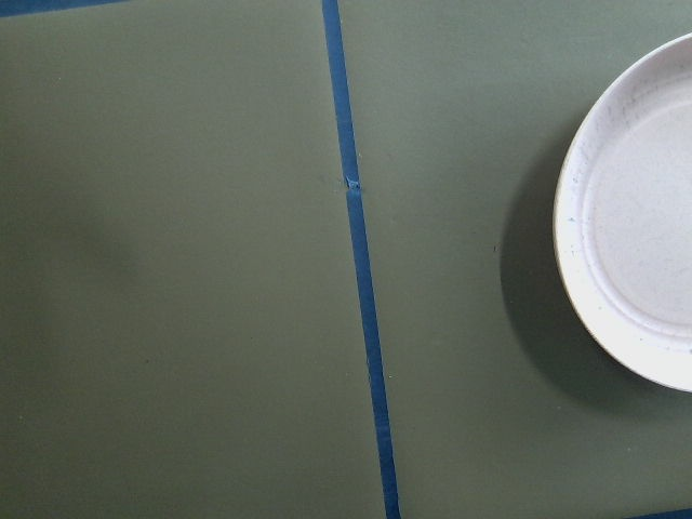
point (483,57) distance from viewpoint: 32 cm
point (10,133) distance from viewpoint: 32 cm
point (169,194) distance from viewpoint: 33 cm
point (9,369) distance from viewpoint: 33 cm
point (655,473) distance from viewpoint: 36 cm
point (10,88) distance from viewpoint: 32 cm
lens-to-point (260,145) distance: 32 cm
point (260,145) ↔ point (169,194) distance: 7 cm
